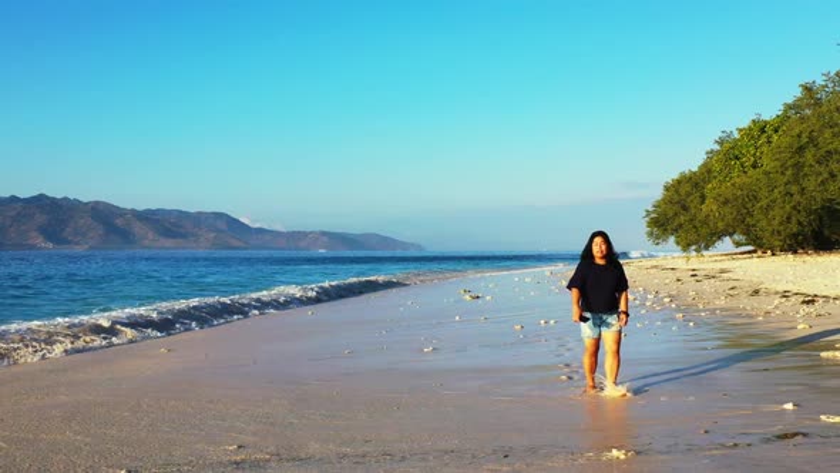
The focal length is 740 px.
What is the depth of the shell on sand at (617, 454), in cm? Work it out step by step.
Endpoints: (603, 453), (635, 455)
True span: about 22.5 cm
Span in the image = sqrt((635 - 603)^2 + (455 - 453)^2) = 32 px
Distance = focal length * true span / span in the image = 740 * 22.5 / 32 = 520.3 cm
